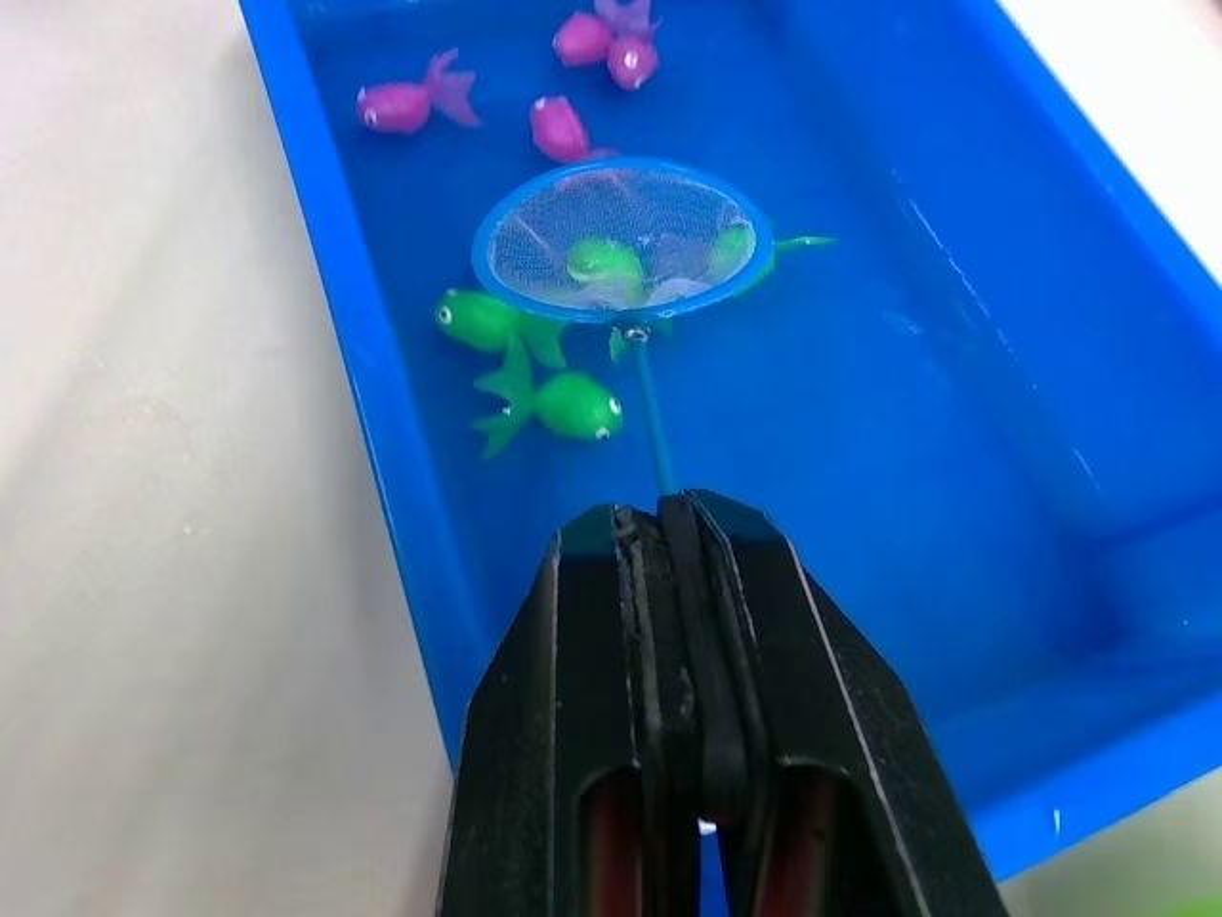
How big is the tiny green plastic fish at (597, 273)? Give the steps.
True span ≈ 1.9 cm
Endpoints: (568, 273), (644, 273)
Apparent span = 644 - 568 = 76 px
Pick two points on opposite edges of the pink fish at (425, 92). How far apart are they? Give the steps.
True span ≈ 3.6 cm
Endpoints: (358, 100), (470, 87)
Apparent span = √((470 - 358)² + (100 - 87)²) = 113 px
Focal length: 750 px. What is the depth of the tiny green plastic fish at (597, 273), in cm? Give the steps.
Distance = focal length × true span / apparent span = 750 × 1.9 / 76 = 18.8 cm
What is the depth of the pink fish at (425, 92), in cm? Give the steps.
Distance = focal length × true span / apparent span = 750 × 3.6 / 113 = 23.9 cm
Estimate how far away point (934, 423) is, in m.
0.210
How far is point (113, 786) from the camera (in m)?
0.169
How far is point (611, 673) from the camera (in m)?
0.061
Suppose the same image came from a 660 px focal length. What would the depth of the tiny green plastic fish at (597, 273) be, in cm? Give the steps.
Distance = focal length × true span / apparent span = 660 × 1.9 / 76 = 16.5 cm
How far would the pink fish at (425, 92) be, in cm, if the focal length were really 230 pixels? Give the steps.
Distance = focal length × true span / apparent span = 230 × 3.6 / 113 = 7.3 cm
